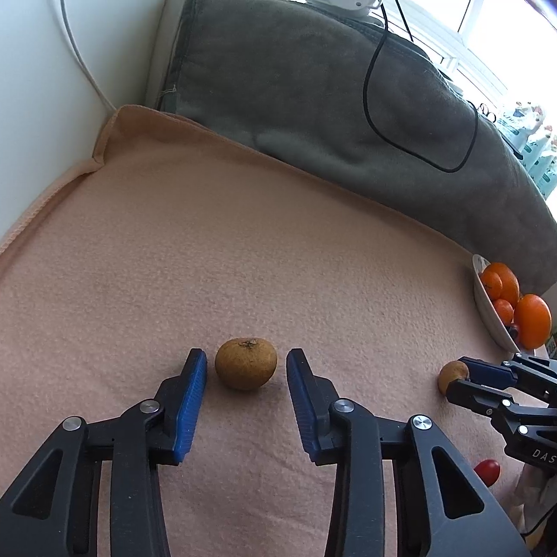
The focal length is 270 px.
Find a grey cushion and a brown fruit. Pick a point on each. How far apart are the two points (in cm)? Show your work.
Grey cushion: at (295, 87), depth ~ 20.6 cm
Brown fruit: at (246, 364), depth ~ 11.0 cm
Gap in the image plane ~ 23.6 cm
Depth gap = 20.6 - 11.0 = 9.6 cm
Distance = sqrt(gap in the image plane**2 + depth gap**2) = sqrt(23.6**2 + 9.6**2) = 25.5 cm
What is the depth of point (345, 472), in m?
0.052
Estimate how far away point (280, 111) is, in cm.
23.1
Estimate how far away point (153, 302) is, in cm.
13.5
